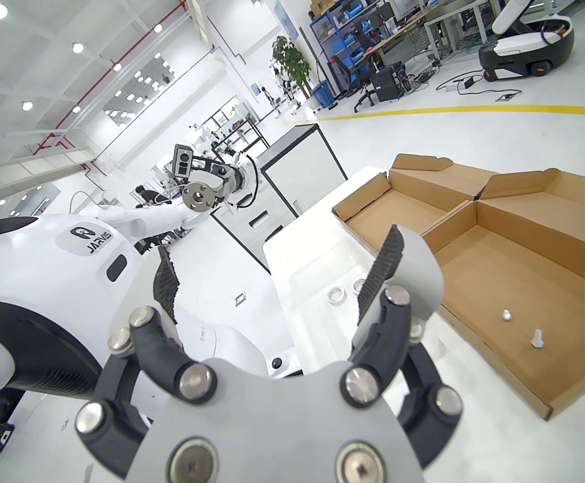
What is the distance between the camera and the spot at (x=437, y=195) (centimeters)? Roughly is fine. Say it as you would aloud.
Fifty-five centimetres.
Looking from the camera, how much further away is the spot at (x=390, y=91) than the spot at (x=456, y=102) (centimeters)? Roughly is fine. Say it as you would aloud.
One hundred four centimetres.
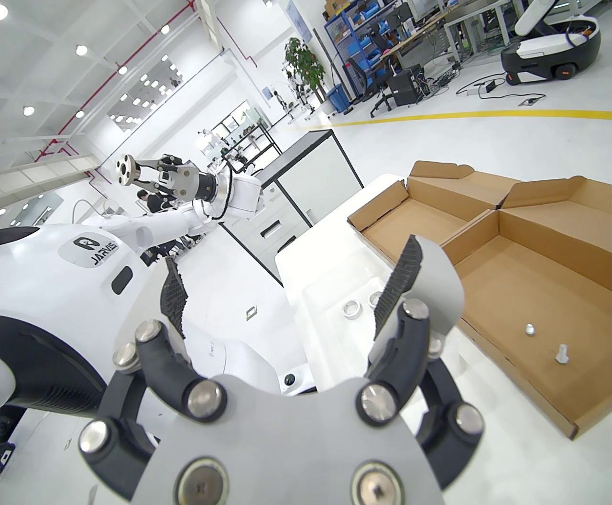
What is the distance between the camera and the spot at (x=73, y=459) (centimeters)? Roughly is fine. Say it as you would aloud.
One hundred ninety-five centimetres.
